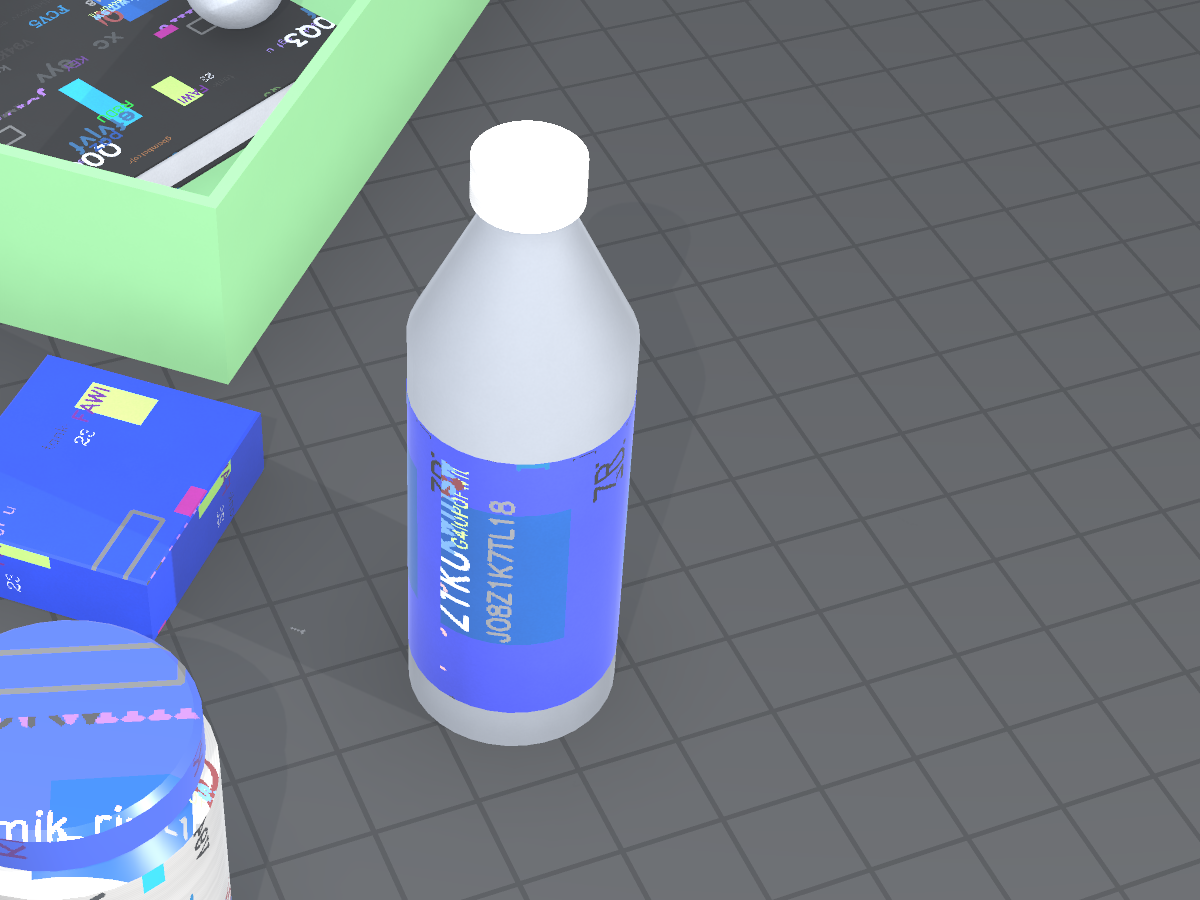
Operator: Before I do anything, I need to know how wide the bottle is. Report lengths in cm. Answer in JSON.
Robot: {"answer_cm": 6.1}
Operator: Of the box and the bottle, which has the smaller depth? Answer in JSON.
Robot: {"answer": "bottle"}
